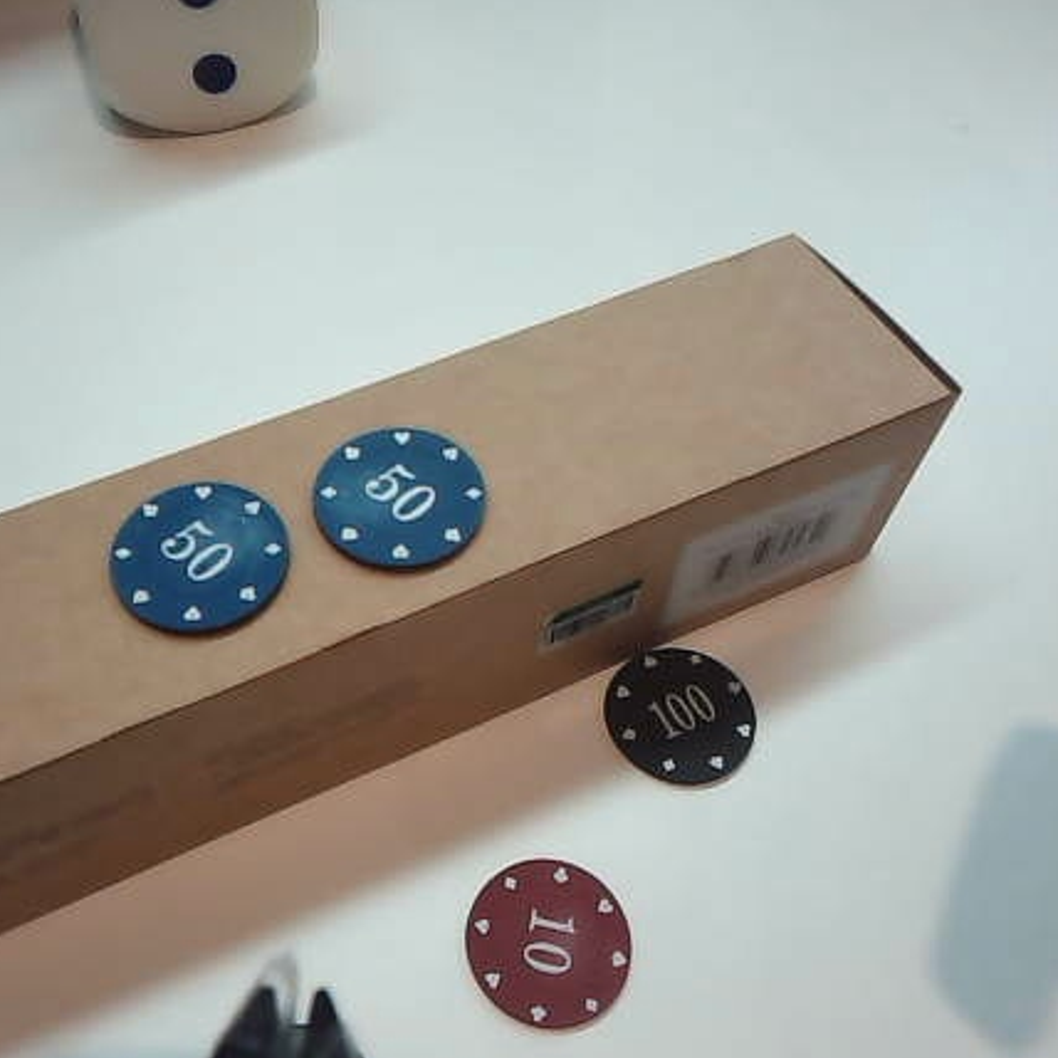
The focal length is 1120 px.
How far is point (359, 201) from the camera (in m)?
0.405
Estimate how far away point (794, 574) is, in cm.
30.7
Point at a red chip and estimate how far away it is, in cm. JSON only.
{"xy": [550, 943], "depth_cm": 26.3}
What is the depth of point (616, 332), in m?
0.278
